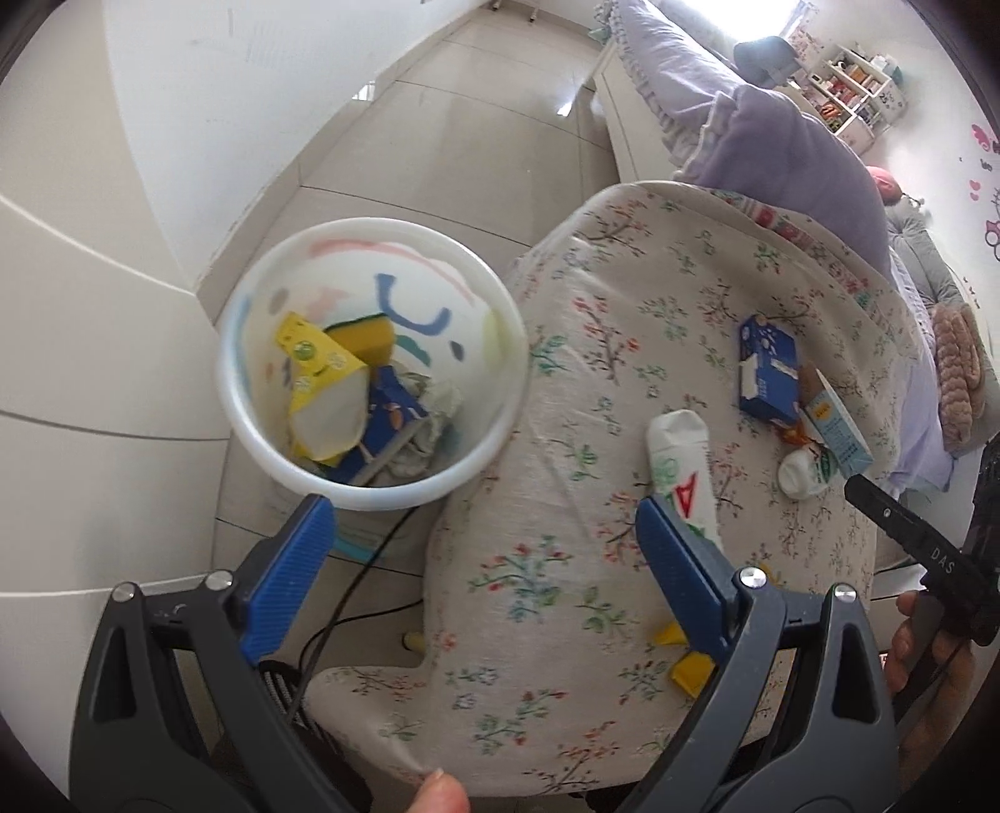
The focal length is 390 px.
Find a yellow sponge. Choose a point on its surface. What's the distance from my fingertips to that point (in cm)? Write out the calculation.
Where the fingertips would meet: pixel (484, 494), depth ≈ 13.1 cm
Yellow sponge: pixel (369, 337), depth ≈ 30.7 cm
Forward = object depth − fingertip depth = 30.7 − 13.1 = 17.6 cm
Right of the fingertips ≈ -9.5 cm
Down from the fingertips ≈ -8.2 cm
Straight-line distance = √(forward² + right² + down²) = √(17.6² + (-9.5)² + (-8.2)²) = 21.6 cm
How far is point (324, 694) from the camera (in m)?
0.206
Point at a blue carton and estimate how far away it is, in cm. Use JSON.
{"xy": [769, 363], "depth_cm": 26.2}
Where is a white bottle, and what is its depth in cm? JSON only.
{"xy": [675, 436], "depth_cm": 19.8}
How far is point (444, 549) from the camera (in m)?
0.245
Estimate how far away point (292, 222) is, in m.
0.568
